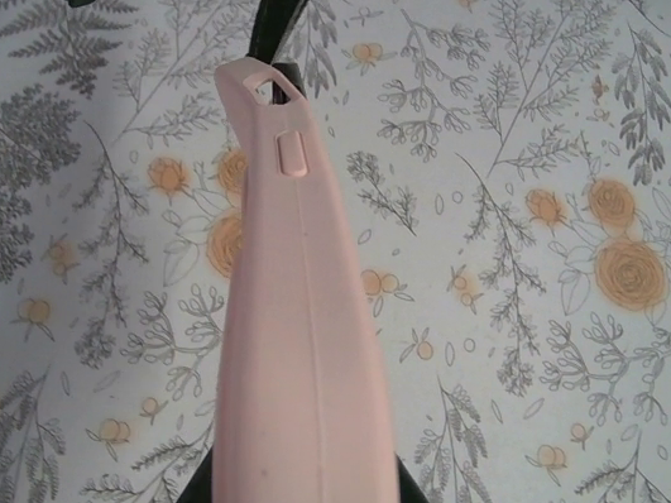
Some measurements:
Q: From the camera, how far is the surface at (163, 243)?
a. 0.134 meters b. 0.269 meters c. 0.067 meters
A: b. 0.269 meters
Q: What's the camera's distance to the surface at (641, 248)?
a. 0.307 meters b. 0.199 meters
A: a. 0.307 meters
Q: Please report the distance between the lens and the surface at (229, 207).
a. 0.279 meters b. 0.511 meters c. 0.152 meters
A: a. 0.279 meters
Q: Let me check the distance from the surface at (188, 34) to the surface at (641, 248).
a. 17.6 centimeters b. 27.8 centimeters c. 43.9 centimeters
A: b. 27.8 centimeters
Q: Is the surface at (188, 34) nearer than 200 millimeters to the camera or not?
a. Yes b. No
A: b. No
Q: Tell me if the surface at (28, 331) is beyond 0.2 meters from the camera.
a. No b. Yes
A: b. Yes
